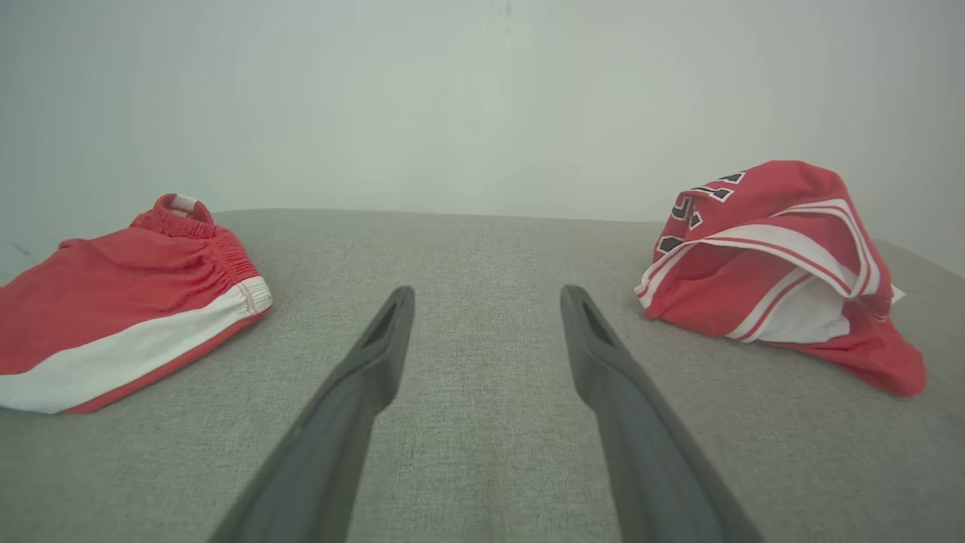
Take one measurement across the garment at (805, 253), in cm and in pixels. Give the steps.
True size ≈ 13.0 cm
Endpoints: (777, 346), (831, 171)
Apparent size = √((831 − 777)² + (346 − 171)²) = 183 px
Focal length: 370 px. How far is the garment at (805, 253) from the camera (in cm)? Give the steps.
Depth = focal length × true size / apparent size = 370 × 13.0 / 183 = 26.3 cm
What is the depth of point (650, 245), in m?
0.415
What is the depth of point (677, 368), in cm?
25.2
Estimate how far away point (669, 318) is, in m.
0.283
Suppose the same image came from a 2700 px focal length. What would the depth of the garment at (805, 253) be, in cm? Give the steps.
Depth = focal length × true size / apparent size = 2700 × 13.0 / 183 = 191.8 cm
